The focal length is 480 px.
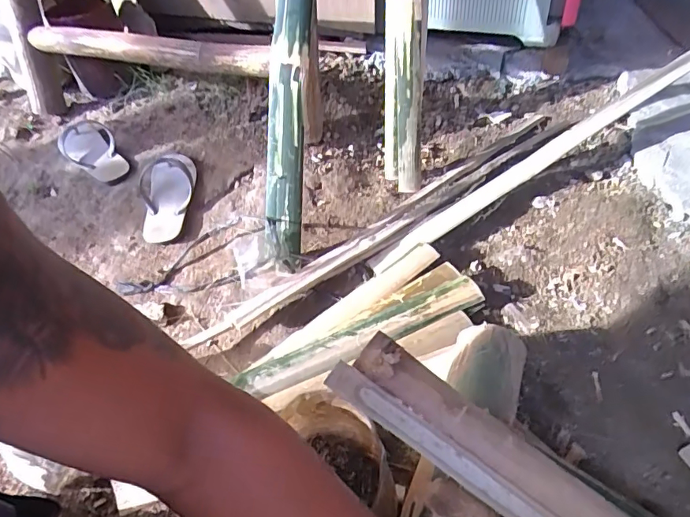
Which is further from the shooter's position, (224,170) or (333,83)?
(333,83)

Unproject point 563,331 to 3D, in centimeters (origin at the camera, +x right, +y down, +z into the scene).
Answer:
(32.5, 10.8, 71.8)

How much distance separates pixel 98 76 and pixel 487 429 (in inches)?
51.50

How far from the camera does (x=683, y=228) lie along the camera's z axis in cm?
83.9

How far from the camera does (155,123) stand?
3.945 feet

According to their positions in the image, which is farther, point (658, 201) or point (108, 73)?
point (108, 73)

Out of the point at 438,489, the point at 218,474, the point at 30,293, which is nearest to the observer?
the point at 30,293

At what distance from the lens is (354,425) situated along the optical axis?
0.60 metres

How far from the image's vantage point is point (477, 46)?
57.55 inches

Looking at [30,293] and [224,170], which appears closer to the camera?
[30,293]

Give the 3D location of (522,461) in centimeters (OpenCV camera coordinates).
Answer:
(18.2, 20.8, 49.5)

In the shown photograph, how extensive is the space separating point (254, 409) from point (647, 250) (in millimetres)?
763

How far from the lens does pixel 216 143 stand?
1.14m

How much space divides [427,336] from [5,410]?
0.57 meters

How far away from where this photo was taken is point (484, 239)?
2.897ft

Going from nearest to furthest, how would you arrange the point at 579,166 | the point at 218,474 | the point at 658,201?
1. the point at 218,474
2. the point at 658,201
3. the point at 579,166

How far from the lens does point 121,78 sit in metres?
1.24

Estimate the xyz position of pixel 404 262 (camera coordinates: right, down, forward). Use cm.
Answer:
(10.0, 0.7, 81.3)

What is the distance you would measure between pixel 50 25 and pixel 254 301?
1.00m

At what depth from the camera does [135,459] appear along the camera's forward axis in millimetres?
247

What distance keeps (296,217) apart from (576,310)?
1.530ft

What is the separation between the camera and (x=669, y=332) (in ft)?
2.30

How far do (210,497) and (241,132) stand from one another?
0.96m
